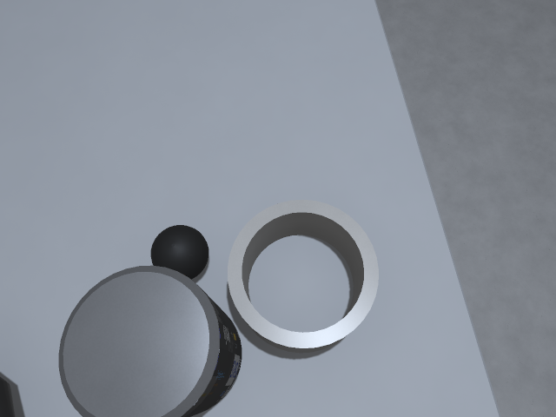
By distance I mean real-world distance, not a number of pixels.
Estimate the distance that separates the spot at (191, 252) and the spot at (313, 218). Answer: 0.08 m
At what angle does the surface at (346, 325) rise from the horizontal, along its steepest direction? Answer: 0°
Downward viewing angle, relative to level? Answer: 68°
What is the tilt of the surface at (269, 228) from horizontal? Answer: 90°
